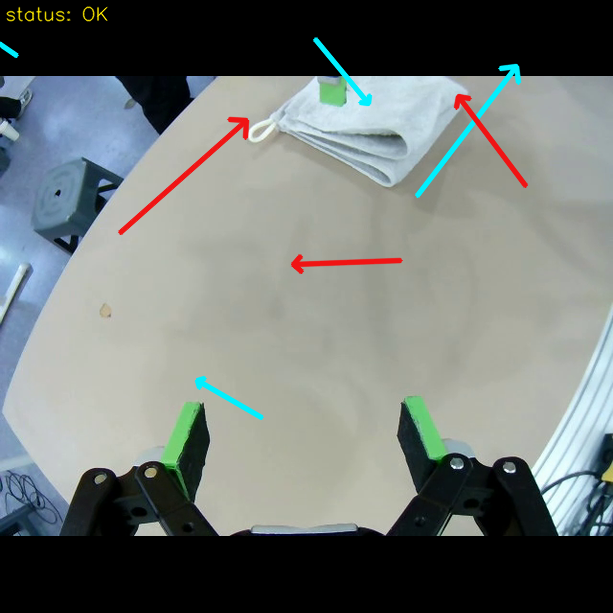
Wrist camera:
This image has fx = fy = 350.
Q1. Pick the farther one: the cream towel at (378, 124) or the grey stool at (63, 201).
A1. the grey stool

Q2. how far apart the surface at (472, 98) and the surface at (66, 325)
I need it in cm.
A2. about 60.2 cm

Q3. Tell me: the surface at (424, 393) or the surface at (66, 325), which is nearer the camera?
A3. the surface at (424, 393)

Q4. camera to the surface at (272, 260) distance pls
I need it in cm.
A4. about 35.2 cm

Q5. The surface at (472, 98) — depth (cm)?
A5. about 36.0 cm

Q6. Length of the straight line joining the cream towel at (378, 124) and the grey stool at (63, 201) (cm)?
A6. about 111.2 cm

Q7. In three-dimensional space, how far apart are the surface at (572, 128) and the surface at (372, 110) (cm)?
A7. about 31.0 cm

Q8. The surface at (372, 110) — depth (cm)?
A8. about 34.6 cm

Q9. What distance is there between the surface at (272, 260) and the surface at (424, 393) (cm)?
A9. about 20.2 cm

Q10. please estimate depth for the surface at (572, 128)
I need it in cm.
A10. about 34.1 cm

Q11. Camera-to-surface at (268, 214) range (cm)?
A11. about 36.0 cm

